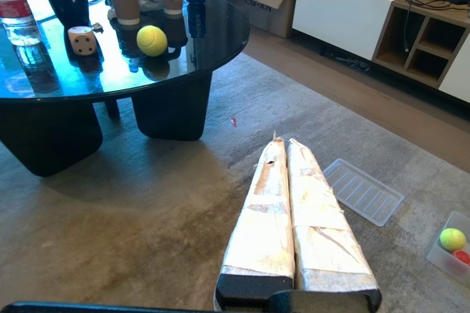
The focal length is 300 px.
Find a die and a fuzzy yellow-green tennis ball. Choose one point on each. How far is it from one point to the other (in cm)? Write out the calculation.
Die: at (82, 36), depth ≈ 64.3 cm
Fuzzy yellow-green tennis ball: at (151, 37), depth ≈ 65.4 cm
Difference across the image ≈ 14.8 cm
Depth difference = 65.4 − 64.3 = 1.1 cm
Straight-line distance = √(difference across the image² + depth difference²) = √(14.8² + 1.1²) = 14.8 cm
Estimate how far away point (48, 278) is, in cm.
72.6
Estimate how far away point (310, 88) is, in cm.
154.6
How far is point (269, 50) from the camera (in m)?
1.86
